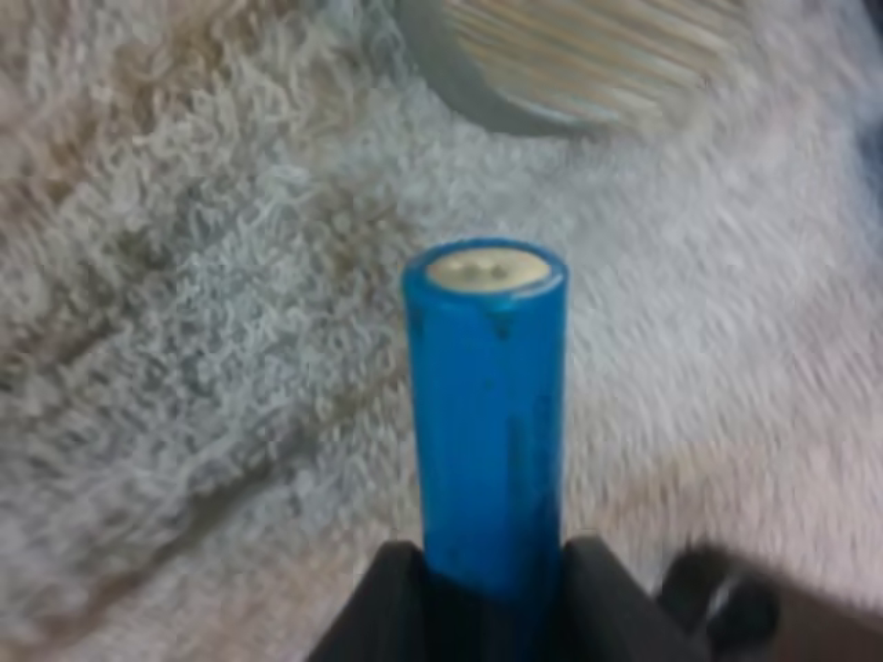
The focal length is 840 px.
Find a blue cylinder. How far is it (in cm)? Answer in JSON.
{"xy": [486, 299], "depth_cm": 7.1}
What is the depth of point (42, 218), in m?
0.13
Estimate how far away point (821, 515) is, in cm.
17.4
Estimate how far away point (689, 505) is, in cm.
16.7
